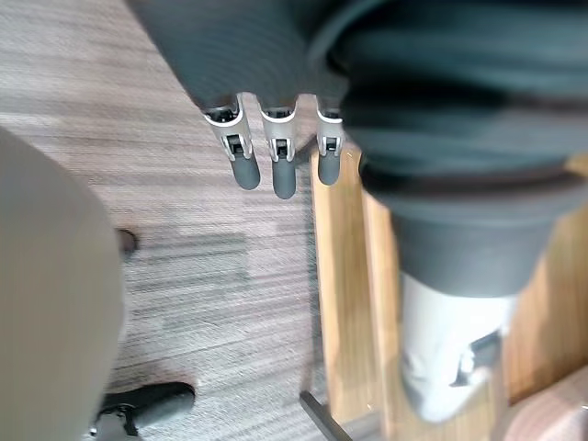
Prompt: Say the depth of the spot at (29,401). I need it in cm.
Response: 12.0 centimeters

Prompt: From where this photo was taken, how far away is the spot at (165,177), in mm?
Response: 518 millimeters

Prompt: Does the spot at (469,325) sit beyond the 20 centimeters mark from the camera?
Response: no

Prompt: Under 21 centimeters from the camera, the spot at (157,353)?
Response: no

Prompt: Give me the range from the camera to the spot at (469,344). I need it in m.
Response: 0.088 meters

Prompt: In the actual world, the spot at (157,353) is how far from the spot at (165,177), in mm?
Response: 318 millimeters

